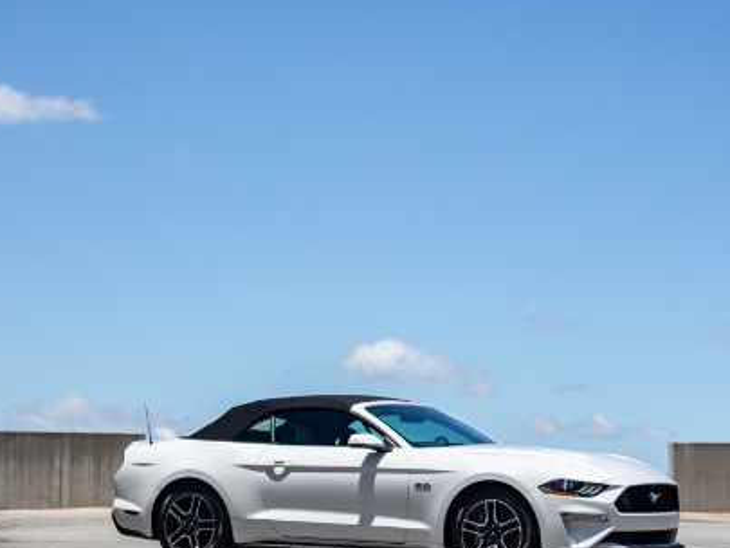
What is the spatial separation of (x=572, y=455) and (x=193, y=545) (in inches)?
134

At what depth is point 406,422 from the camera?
47.4ft

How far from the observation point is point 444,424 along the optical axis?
14619mm

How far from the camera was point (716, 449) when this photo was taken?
36.8 metres

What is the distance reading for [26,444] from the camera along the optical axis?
3585cm

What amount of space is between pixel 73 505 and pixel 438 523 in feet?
77.0

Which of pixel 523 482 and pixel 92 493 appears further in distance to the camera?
pixel 92 493

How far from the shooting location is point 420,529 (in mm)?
13790

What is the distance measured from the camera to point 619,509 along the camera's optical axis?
13.3m

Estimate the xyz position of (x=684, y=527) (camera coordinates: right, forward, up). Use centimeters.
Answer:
(488, 2677, -388)

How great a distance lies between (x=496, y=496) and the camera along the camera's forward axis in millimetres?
13517

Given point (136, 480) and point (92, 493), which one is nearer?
point (136, 480)

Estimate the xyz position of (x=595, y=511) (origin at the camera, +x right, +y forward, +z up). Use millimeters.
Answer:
(1736, 13193, -1785)

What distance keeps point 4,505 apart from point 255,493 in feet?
72.4

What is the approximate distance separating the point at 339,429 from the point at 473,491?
1456mm

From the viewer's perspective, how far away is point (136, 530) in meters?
15.3

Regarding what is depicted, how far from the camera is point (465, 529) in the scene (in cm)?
1363

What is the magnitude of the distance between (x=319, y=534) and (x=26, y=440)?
22.6 meters

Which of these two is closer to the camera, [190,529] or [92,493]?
[190,529]

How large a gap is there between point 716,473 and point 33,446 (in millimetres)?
14124

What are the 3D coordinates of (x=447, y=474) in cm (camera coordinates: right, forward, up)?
(65, 1375, -157)
